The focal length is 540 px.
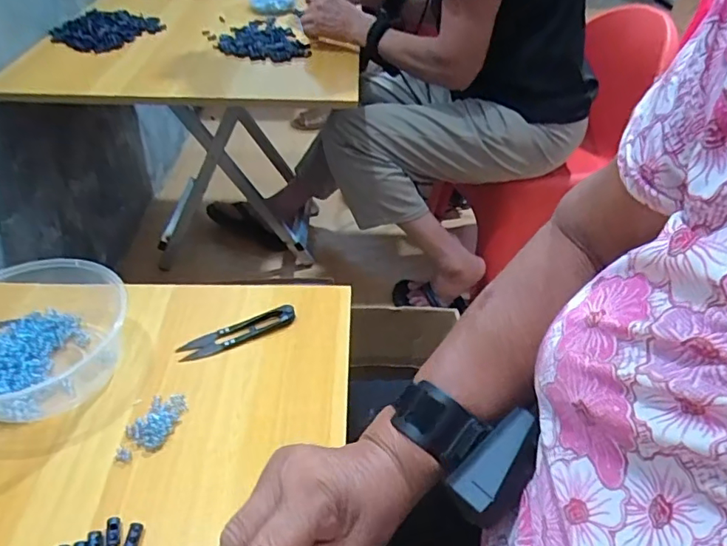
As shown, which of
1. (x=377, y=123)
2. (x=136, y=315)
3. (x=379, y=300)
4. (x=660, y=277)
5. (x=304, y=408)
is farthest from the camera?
(x=379, y=300)

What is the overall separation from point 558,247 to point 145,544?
325 millimetres

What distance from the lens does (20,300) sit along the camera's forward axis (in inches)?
18.95

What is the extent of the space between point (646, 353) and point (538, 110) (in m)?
0.838

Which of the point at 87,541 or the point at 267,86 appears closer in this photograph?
the point at 87,541

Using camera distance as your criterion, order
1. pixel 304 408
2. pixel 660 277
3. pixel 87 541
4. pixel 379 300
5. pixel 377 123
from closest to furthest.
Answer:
pixel 660 277, pixel 87 541, pixel 304 408, pixel 377 123, pixel 379 300

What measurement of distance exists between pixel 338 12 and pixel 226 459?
2.685ft

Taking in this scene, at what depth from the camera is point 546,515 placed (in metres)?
0.264

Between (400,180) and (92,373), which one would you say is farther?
(400,180)

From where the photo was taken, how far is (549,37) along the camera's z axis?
93.5 cm

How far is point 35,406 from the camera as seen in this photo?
0.411 metres

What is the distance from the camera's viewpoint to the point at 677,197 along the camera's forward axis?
10.03 inches

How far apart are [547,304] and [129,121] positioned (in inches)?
50.37

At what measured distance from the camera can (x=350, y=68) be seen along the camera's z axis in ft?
3.495

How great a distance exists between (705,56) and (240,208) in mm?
1238

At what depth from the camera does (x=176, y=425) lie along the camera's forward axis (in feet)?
1.311

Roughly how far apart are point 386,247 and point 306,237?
0.752 ft

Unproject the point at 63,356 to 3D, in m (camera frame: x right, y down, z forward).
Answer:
(-0.247, 0.070, 0.450)

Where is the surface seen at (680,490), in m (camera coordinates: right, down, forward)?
(0.118, 0.081, 0.192)

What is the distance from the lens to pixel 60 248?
1.064 metres

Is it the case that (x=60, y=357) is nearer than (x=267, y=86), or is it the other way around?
(x=60, y=357)

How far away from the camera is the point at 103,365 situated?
43.9 centimetres

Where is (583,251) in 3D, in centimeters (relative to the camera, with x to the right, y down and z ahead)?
(14.2, -1.3, 34.1)
